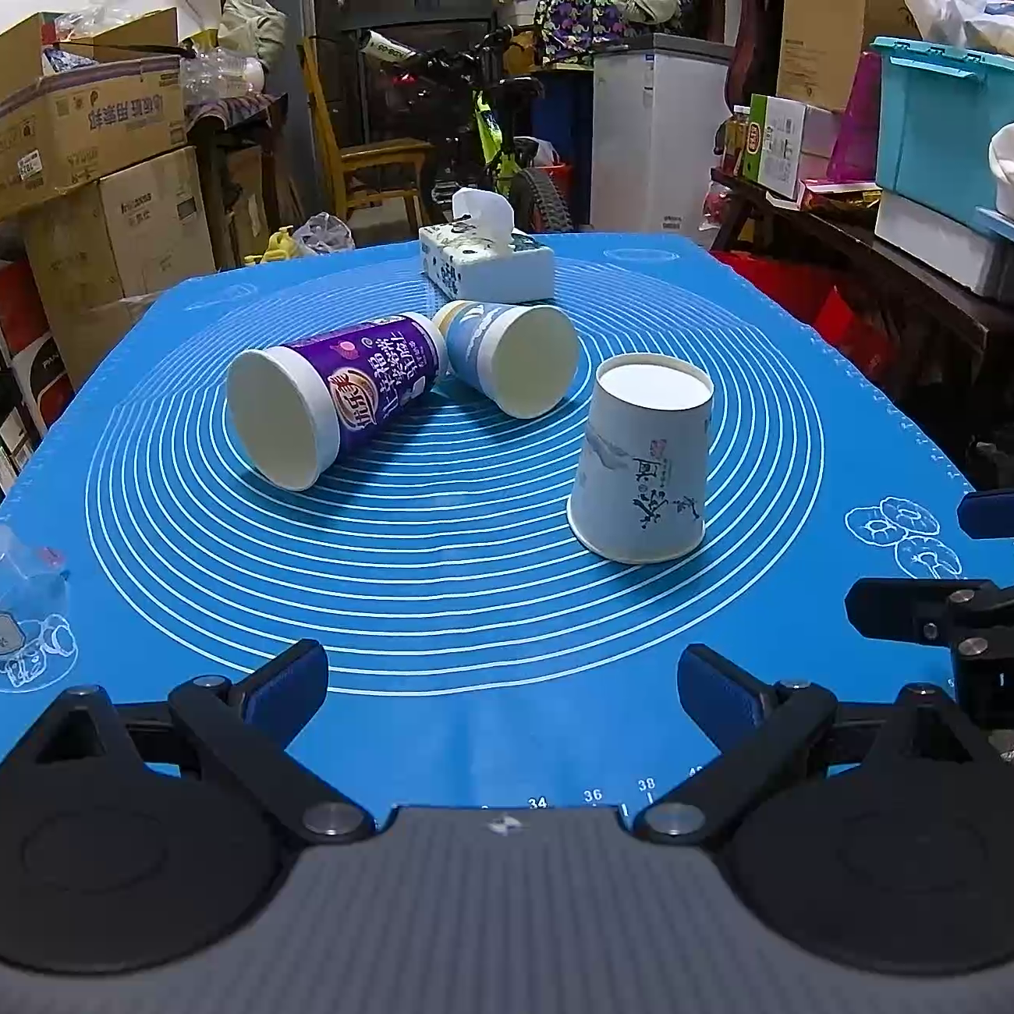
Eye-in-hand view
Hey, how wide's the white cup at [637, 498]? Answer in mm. 56 mm.
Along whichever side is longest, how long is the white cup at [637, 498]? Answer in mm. 96 mm.
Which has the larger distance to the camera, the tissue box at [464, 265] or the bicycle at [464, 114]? The bicycle.
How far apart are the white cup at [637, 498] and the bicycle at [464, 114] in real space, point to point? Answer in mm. 1603 mm.
